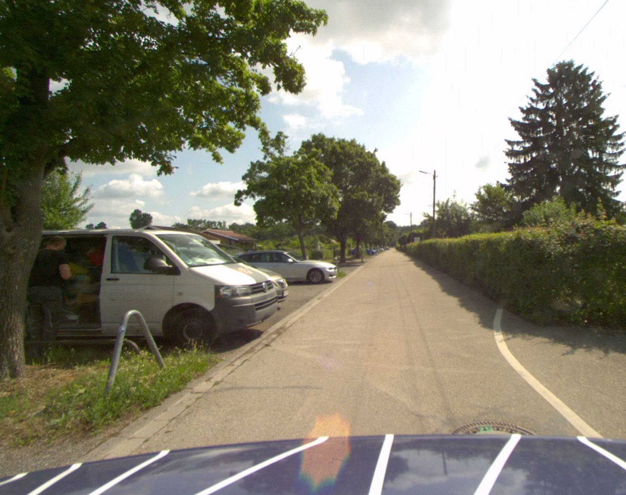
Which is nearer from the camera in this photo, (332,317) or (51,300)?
(51,300)

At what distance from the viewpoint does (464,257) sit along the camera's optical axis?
12.5 meters

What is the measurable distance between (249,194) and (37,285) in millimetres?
12156

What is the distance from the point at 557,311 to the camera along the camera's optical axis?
622cm

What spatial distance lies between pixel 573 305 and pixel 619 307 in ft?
2.34

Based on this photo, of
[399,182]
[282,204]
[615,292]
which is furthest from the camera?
[399,182]

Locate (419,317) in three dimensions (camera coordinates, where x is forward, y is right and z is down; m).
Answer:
(8.18, 2.45, 1.58)

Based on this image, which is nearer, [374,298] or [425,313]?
[425,313]

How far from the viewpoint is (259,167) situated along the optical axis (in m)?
18.3

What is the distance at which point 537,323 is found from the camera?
6.14m

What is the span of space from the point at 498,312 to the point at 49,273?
26.7ft

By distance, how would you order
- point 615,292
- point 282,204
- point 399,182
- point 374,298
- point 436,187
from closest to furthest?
point 615,292
point 374,298
point 282,204
point 436,187
point 399,182

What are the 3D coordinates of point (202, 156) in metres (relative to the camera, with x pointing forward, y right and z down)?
(8.12, -2.07, -1.82)

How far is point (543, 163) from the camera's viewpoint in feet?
89.1

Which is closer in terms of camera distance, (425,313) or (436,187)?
(425,313)

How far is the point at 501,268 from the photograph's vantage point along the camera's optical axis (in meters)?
7.99

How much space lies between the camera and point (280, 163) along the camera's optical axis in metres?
17.5

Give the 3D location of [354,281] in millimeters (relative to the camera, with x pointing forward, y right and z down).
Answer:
(17221, 2065, 1552)

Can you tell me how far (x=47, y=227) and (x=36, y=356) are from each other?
11555 mm

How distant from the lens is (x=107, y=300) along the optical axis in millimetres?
6311

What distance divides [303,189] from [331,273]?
17.3ft

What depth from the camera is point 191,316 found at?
6236mm

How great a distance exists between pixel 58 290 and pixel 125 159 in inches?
93.5
